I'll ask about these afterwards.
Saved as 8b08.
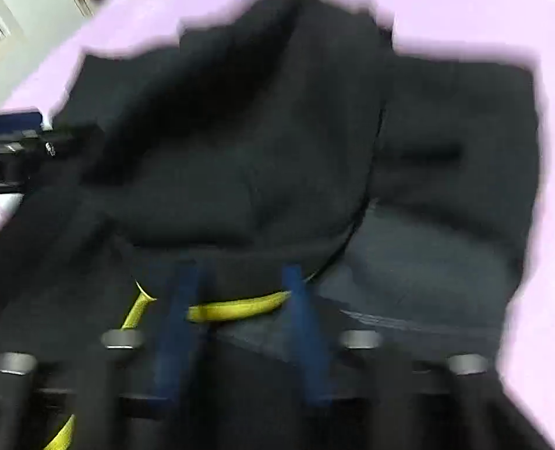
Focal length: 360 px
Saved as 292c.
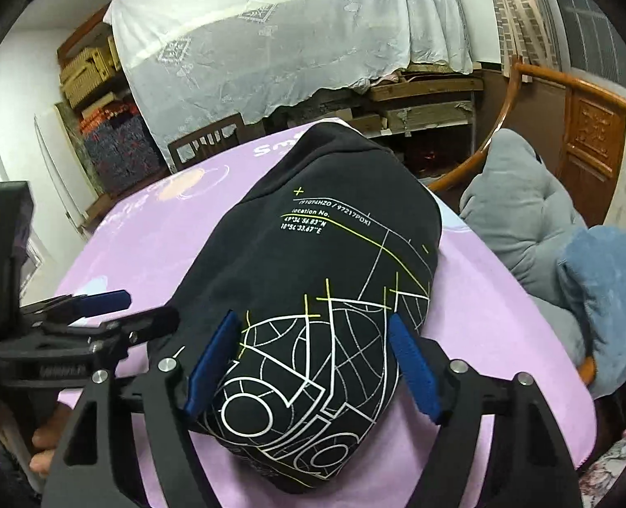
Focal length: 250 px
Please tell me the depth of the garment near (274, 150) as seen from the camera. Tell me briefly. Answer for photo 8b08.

Estimated at 0.168 metres.

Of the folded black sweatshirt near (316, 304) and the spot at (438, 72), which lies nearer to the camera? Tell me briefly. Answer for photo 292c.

The folded black sweatshirt near (316, 304) sits closer.

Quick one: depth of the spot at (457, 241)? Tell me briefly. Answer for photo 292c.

Depth: 0.261 metres.

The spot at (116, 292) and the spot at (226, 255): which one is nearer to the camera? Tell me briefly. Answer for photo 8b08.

Looks like the spot at (226, 255).

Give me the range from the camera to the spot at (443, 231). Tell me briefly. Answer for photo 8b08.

I'd estimate 0.155 metres.

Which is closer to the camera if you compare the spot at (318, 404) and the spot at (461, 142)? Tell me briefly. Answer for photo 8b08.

The spot at (318, 404), by the look of it.

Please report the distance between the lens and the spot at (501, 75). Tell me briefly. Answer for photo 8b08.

0.183 metres, roughly.

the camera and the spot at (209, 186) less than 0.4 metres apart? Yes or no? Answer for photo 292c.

no

